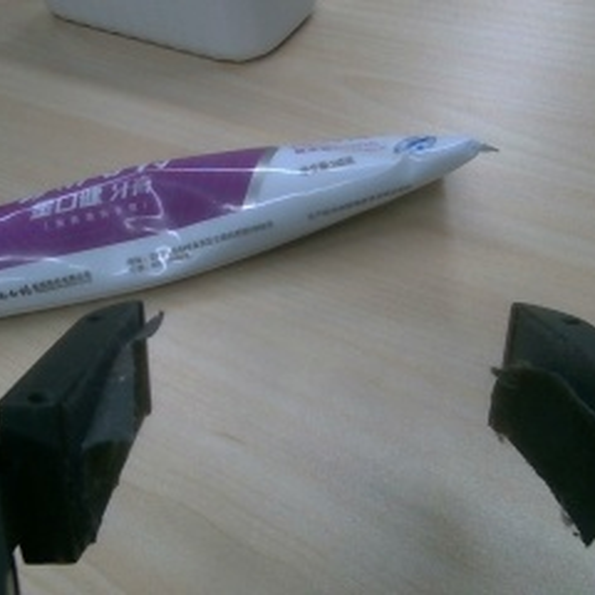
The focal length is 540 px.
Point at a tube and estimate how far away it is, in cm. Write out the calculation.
Pixel: (147, 224)
Endpoints: (147, 164), (180, 279)
Size in the image = sqrt((180 - 147)^2 + (279 - 164)^2) = 120 px
True size: about 3.6 cm
Distance from the camera = focal length * true size / size in the image = 540 * 3.6 / 120 = 16.2 cm
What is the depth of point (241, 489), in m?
0.14
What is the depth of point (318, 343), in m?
0.16
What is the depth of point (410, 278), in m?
0.17
